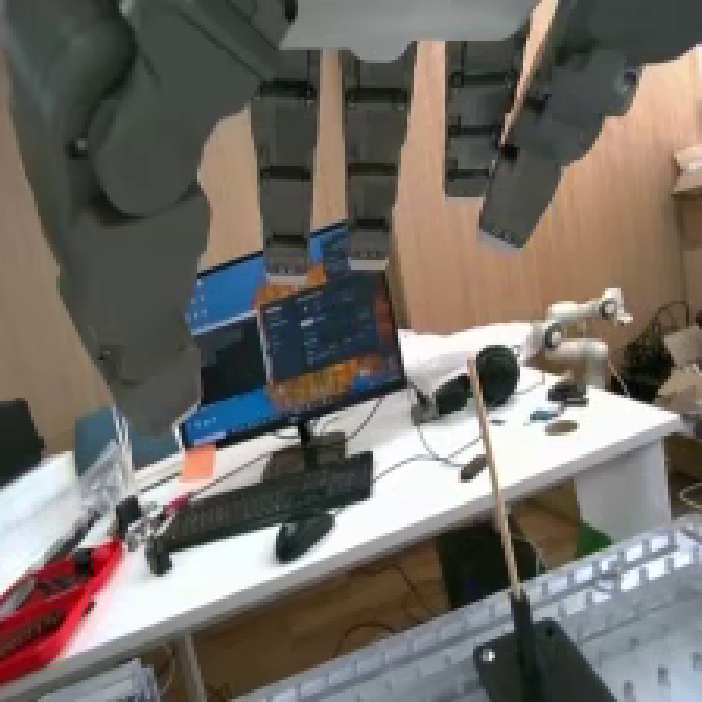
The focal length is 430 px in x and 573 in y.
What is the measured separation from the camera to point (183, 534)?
82.6cm

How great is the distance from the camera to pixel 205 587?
66.9 centimetres

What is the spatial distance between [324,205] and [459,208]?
79.8cm

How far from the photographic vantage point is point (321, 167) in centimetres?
255.7

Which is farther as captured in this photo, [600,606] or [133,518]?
[133,518]

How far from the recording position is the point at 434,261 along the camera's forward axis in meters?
2.515

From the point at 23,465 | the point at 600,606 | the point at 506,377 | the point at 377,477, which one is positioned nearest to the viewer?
the point at 600,606

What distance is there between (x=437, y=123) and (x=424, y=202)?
35.2cm

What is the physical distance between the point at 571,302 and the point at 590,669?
8.195 feet

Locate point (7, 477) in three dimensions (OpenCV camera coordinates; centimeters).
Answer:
(-83.5, 23.3, 102.3)

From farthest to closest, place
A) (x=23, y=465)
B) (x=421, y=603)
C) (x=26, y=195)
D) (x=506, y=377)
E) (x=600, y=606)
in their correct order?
(x=26, y=195), (x=421, y=603), (x=23, y=465), (x=506, y=377), (x=600, y=606)

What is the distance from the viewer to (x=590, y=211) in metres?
2.676

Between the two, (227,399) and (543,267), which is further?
(543,267)

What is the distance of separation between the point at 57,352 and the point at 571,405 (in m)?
2.736

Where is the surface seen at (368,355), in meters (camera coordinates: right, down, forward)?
(0.029, 0.011, 0.992)

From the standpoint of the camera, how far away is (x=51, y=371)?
2508 mm

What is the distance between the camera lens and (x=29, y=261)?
2459 mm

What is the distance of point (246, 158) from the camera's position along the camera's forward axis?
8.317 feet

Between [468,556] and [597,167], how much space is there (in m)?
2.413

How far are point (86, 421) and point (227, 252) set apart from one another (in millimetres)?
1093

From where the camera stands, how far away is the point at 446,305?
8.324 ft

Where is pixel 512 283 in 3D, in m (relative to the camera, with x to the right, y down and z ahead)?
(0.953, -0.301, 2.605)

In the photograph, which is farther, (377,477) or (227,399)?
(227,399)
